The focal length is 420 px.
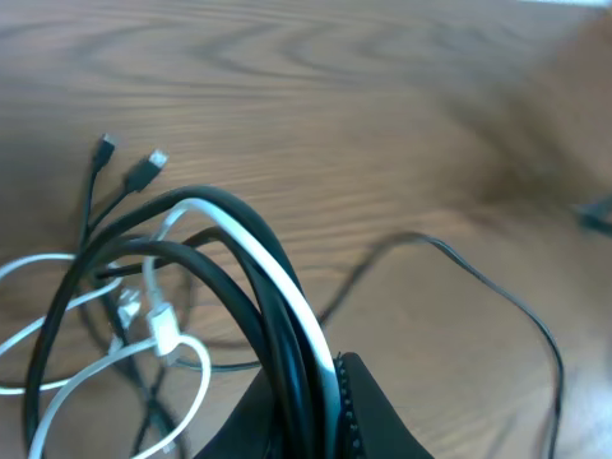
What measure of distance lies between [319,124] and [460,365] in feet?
0.894

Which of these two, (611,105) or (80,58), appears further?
(611,105)

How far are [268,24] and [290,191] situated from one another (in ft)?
0.669

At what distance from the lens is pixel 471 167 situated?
49.2 centimetres

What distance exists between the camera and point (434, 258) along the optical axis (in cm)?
41.7

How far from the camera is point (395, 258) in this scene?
0.399m

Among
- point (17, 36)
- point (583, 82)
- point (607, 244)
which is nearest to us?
point (17, 36)

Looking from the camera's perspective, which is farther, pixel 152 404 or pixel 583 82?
pixel 583 82

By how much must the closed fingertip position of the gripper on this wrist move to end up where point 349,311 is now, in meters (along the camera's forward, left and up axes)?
(0.264, -0.037, -0.038)

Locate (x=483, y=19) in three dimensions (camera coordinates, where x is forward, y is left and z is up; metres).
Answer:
(0.634, -0.277, 0.327)

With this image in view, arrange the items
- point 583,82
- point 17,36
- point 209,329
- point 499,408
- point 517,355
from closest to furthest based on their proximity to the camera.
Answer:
1. point 209,329
2. point 17,36
3. point 499,408
4. point 517,355
5. point 583,82

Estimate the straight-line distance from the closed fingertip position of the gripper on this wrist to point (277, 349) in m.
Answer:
0.022

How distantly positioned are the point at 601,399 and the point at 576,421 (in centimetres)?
4.9

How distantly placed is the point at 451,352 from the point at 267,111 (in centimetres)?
29.0

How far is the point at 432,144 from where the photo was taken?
1.577ft

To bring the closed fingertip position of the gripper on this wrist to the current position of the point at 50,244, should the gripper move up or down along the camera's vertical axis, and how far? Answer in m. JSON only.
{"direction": "up", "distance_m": 0.024}

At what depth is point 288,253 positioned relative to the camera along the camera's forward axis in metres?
0.359

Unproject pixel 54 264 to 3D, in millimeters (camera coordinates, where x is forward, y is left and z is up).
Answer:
(288, 174, -24)

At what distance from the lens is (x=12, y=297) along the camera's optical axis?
0.891 ft

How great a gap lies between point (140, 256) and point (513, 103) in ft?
1.748

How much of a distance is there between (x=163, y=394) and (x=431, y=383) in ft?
0.736

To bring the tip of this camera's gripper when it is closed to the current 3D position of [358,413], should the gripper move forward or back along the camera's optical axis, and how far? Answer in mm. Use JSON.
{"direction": "back", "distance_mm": 29}

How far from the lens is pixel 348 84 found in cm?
46.5

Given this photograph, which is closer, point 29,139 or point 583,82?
point 29,139

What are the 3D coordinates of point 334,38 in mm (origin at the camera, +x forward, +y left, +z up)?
(485, -34, 224)

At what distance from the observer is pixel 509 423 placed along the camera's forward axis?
37.8cm

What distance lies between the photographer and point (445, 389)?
0.366 m
